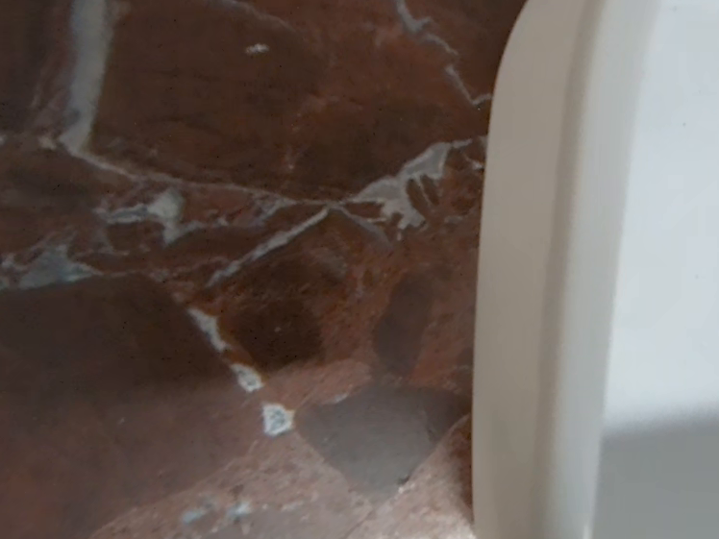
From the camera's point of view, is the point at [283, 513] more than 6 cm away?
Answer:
Yep.
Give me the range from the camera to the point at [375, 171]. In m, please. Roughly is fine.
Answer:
About 0.12 m.
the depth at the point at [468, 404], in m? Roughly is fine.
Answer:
About 0.13 m.
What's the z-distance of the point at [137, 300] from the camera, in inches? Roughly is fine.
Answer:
About 5 in.
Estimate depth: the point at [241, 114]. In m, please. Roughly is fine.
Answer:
About 0.12 m.
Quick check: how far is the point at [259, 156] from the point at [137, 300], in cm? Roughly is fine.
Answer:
About 3 cm.
